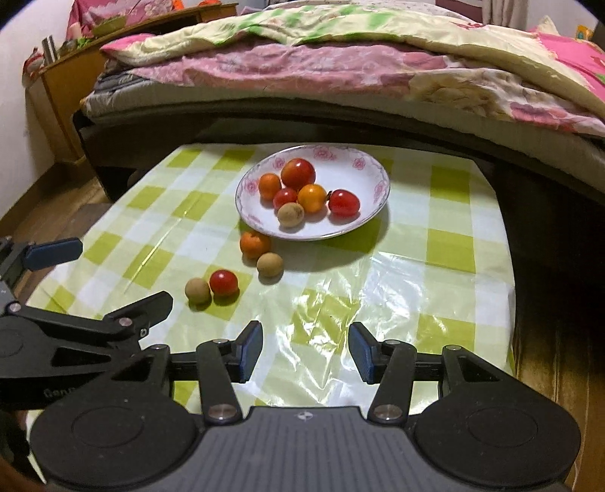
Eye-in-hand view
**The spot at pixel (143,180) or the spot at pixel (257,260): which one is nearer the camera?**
The spot at pixel (257,260) is closer to the camera.

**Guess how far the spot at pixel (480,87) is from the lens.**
Around 23.9 cm.

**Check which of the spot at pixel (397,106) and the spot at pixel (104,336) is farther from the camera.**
the spot at pixel (397,106)

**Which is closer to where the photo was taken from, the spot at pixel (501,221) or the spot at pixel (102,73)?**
the spot at pixel (501,221)

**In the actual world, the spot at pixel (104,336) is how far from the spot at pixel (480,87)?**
It comes to 41.1 cm.

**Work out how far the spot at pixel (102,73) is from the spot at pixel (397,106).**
Roughly 83.0 cm.

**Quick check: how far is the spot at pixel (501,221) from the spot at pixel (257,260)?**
It's about 30.2 cm.

